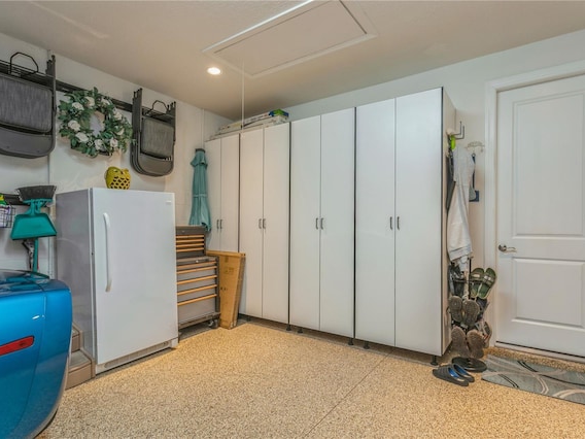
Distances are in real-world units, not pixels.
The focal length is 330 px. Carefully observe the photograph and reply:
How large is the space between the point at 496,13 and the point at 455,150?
983 millimetres

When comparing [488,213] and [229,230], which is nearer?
[488,213]

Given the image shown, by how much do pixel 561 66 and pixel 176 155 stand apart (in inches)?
152

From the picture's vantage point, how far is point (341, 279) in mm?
3136

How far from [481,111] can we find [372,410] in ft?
8.73

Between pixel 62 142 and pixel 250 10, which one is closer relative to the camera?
pixel 250 10

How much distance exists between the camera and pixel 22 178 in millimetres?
2689

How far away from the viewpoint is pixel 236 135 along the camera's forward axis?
3919 millimetres

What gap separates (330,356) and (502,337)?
1543 millimetres

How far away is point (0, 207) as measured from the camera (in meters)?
2.42

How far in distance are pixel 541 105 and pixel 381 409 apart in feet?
9.04

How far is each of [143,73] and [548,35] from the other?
143 inches

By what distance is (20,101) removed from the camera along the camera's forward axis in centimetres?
254

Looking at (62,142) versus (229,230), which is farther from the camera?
(229,230)

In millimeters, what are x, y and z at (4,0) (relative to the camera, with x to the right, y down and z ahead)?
(-1935, -1472, 2212)

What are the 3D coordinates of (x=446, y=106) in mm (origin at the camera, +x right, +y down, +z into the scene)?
(1287, -941, 2722)

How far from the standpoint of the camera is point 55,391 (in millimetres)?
1076

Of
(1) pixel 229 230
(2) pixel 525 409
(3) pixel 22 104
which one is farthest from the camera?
(1) pixel 229 230

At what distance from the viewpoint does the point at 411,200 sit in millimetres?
2767

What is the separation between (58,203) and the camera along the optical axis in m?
2.84

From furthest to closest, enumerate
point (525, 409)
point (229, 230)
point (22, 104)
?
point (229, 230)
point (22, 104)
point (525, 409)

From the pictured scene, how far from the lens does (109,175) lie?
2960 millimetres

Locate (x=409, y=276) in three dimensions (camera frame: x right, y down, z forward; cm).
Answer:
(99, 49, 277)
